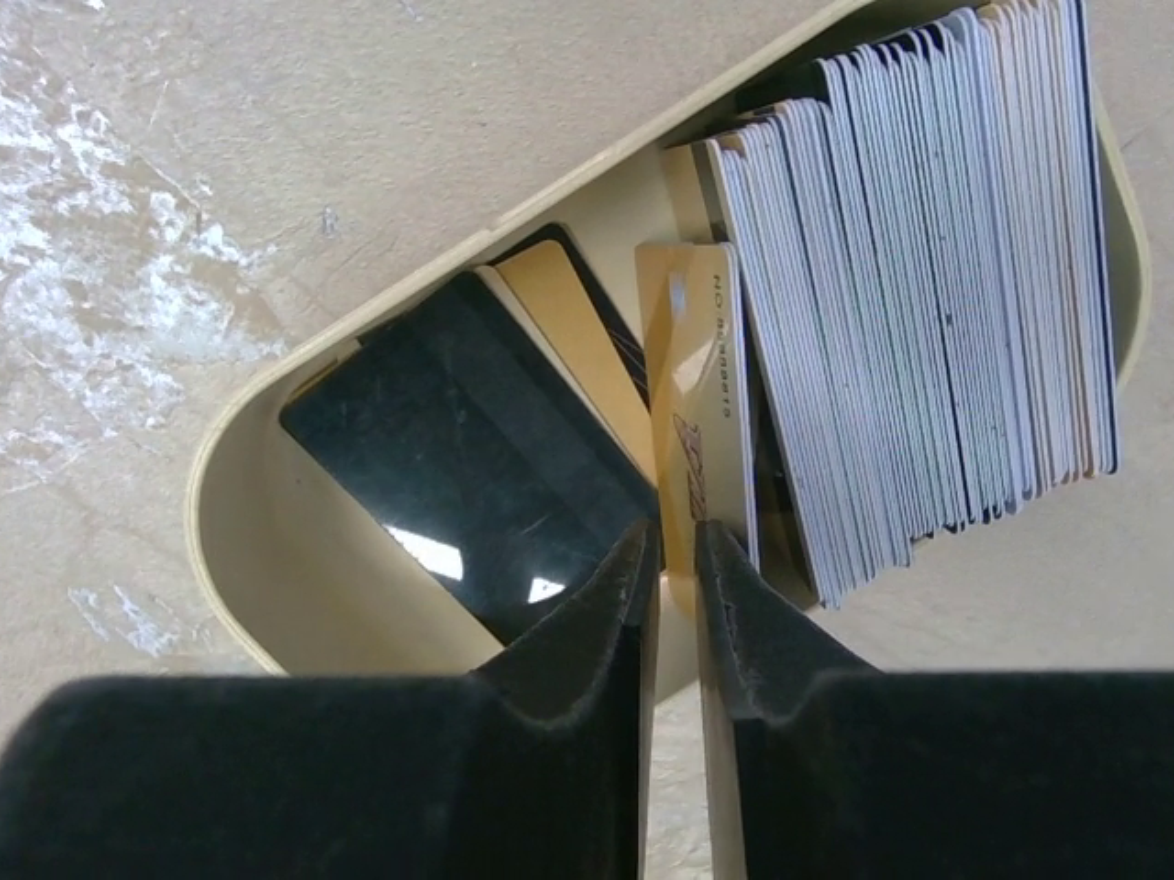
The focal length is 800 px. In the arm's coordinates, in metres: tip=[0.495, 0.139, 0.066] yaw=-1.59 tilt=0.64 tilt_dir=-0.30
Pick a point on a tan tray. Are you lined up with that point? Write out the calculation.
Tan tray: pixel (321, 591)
Spot straight below the gripper: (640, 465)
Gap right in the picture ≈ -0.073 m
Gap up in the picture ≈ -0.022 m
Picture right, in the arm's axes = (cos(yaw), sin(yaw)) = (cos(-1.59), sin(-1.59)) = (-0.019, -1.000)
Picture up, in the arm's axes = (-sin(yaw), cos(yaw)) = (1.000, -0.019)
Move = gap right × picture right + gap up × picture up = -0.073 × (-0.019, -1.000) + (-0.022) × (1.000, -0.019) = (-0.021, 0.073) m
New position = tip + move = (0.495, 0.139) + (-0.021, 0.073) = (0.474, 0.212) m
Distance to move = √((-0.021)² + 0.073²) = 0.076 m
Lined up (within 0.02 m)? 0.076 ≥ 0.02, so no
